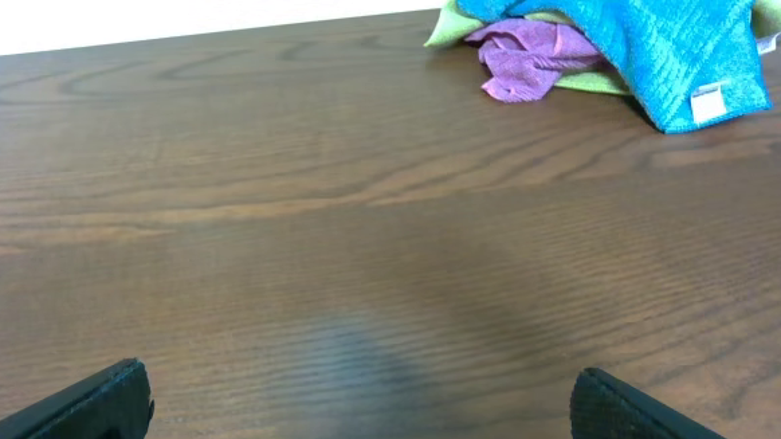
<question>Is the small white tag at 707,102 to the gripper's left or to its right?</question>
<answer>Right.</answer>
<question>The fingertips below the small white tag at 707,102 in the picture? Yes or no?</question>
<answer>Yes.</answer>
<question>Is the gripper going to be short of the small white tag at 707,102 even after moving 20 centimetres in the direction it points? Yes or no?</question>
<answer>Yes.</answer>
